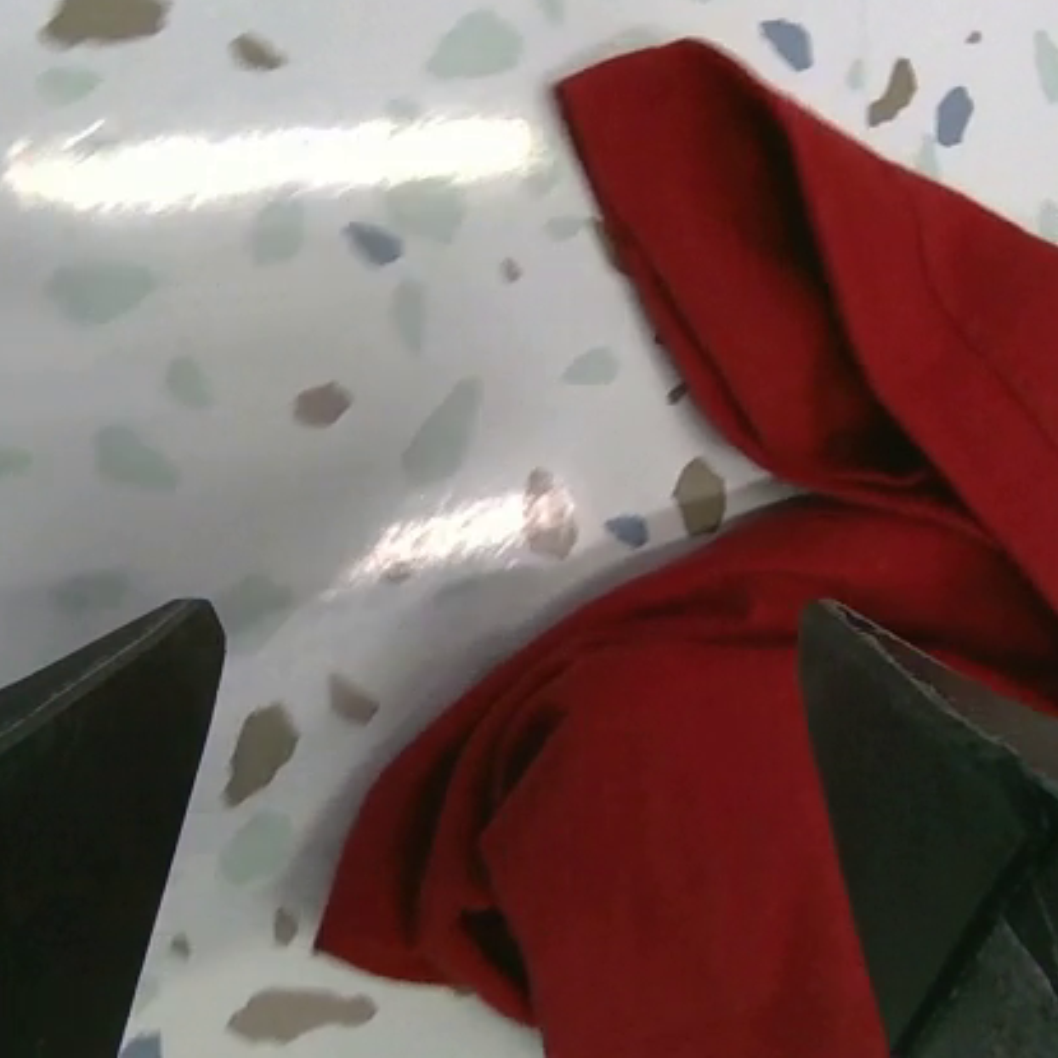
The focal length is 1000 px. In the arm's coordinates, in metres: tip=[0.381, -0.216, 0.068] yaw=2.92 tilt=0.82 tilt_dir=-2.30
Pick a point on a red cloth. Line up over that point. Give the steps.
Red cloth: pixel (597, 852)
Where the gripper would land: (385, 539)
Offset right in the image ≈ 0.024 m
Offset up in the image ≈ -0.051 m
Image right, in the arm's axes = (cos(yaw), sin(yaw)) = (cos(2.92), sin(2.92)) = (-0.976, 0.220)
Image up, in the arm's axes = (-sin(yaw), cos(yaw)) = (-0.220, -0.976)
Move = offset right · image right + offset up · image up = 0.024 · (-0.976, 0.220) + (-0.051) · (-0.220, -0.976) = (-0.012, 0.055) m
Target = tip + move = (0.381, -0.216) + (-0.012, 0.055) = (0.369, -0.161) m
Distance to move = √((-0.012)² + 0.055²) = 0.056 m
Already lined up (within 0.02 m)? 0.056 ≥ 0.02, so no
